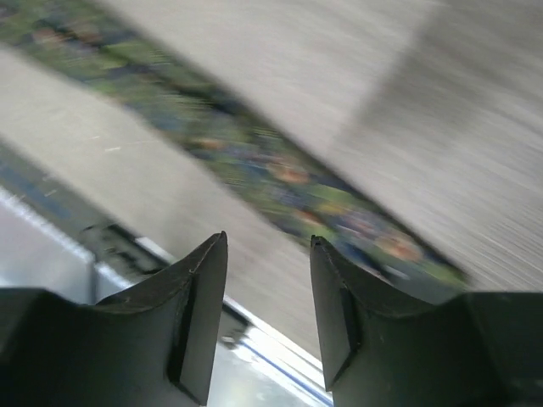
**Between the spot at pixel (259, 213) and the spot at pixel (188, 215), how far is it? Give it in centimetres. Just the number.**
8

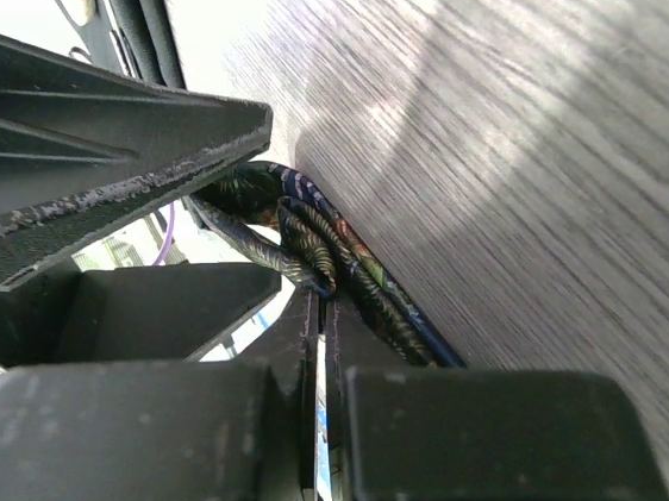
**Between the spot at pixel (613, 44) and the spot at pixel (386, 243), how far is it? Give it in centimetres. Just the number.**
8

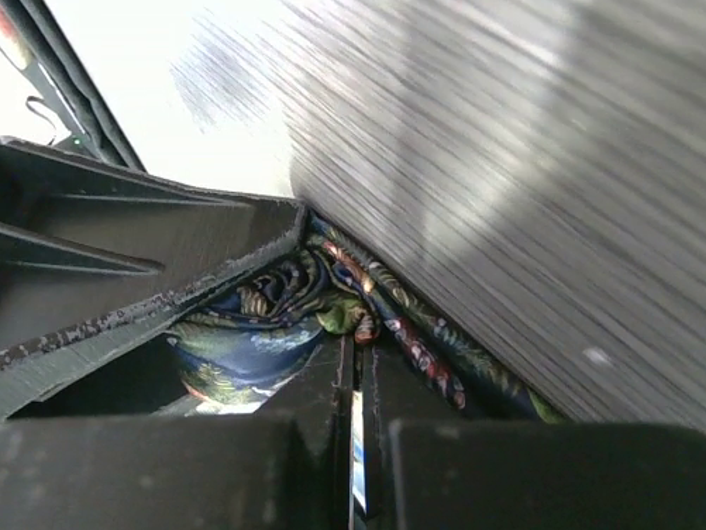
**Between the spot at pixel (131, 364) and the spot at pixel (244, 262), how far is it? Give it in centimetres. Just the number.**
5

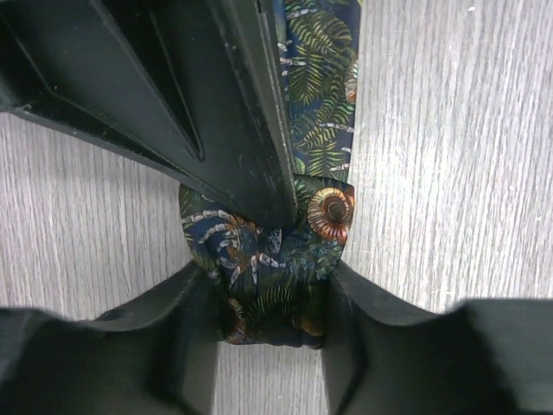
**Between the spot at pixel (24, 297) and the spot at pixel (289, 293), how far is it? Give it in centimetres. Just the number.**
14

